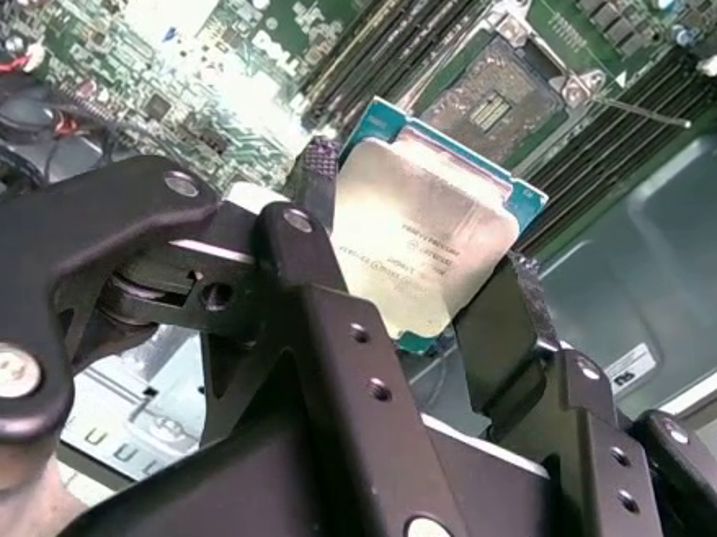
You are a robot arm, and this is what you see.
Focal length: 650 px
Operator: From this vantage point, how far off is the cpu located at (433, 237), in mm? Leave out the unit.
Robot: 145
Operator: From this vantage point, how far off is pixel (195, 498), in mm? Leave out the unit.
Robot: 62
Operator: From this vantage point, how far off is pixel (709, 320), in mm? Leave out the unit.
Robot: 261
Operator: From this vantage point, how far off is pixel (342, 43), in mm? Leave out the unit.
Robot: 321
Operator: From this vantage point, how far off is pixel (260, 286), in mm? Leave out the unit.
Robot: 102
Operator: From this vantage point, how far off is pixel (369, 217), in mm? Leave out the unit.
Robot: 142
